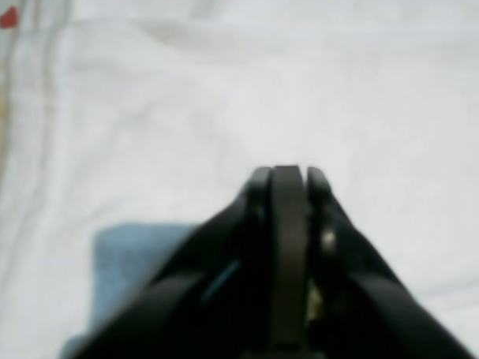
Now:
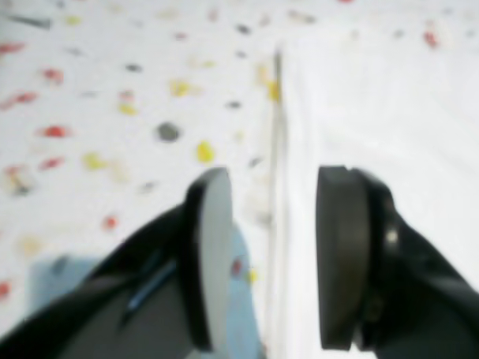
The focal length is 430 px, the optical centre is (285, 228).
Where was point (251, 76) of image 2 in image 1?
out of view
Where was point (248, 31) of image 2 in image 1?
out of view
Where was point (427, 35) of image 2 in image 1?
out of view
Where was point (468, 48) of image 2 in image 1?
out of view
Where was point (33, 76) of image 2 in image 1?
out of view
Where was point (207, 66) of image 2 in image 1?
out of view
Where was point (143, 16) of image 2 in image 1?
out of view
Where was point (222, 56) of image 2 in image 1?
out of view
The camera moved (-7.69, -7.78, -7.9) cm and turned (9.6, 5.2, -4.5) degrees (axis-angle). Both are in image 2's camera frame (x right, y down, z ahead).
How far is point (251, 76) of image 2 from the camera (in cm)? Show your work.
In image 1: out of view, so can't triangulate
Estimated depth: about 24.8 cm
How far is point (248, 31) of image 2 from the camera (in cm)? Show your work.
In image 1: out of view, so can't triangulate
Estimated depth: about 26.0 cm
